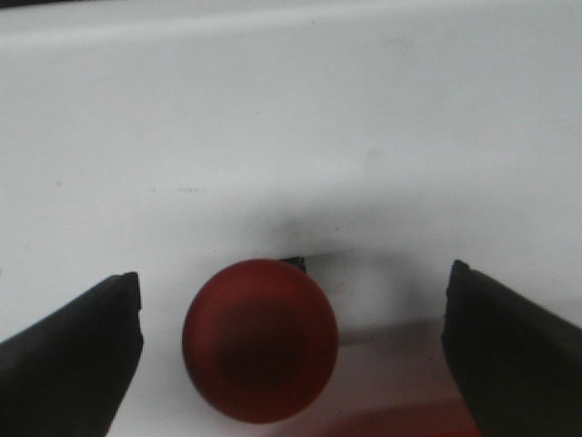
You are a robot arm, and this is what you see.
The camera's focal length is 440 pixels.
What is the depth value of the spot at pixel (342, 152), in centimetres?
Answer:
Around 19.7 cm.
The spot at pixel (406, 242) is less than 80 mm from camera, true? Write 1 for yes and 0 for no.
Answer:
0
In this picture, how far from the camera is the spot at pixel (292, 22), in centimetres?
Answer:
Around 20.8 cm.
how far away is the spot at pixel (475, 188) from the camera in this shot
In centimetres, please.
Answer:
Around 19.5 cm.
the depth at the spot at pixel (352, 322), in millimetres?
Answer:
Around 184 mm.
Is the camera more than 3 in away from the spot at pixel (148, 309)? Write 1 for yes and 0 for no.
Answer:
1
